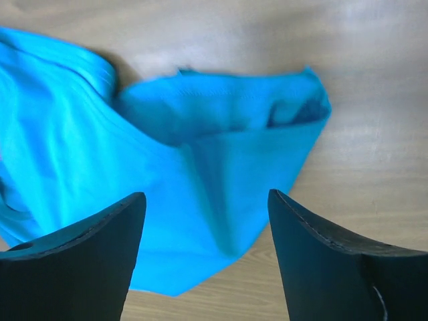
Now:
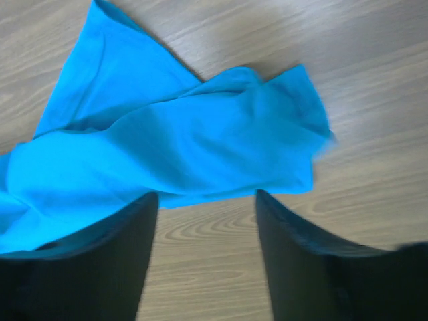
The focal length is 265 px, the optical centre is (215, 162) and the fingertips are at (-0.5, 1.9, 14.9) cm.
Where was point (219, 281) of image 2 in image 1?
[241, 305]
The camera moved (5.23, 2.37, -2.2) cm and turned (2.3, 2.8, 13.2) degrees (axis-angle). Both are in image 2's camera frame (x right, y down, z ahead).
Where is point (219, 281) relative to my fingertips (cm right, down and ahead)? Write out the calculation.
In image 1: (241, 305)
Lens distortion: small
With the camera's turn undone = (241, 305) rotated by (-2.3, -2.8, -13.2) degrees = (262, 309)
Shift in x = 262 − 219 = 43 px
Pixels from centre = 262 − 215 = 47 px
Depth = (focal length × move right − pixels from centre × move ahead) ÷ shift = (265 × 5.23 − 47 × (-2.2)) ÷ 43 = (1385.95 − (-103.4)) ÷ 43 = 1489.35 ÷ 43 = 34.6 cm
Right of the camera = (x − centre x) × depth ÷ focal length = (219 − 215) × 34.6 ÷ 265 = 0.5 cm
Down from the camera = (y − centre y) × depth ÷ focal length = (281 − 162) × 34.6 ÷ 265 = 15.5 cm
Offset = (right, down, depth) − fingertips = (0.5, 15.5, 34.6) − (-0.5, 1.9, 14.9) = (1.0, 13.6, 19.7) cm
Would closing now pinch that exact spot? no
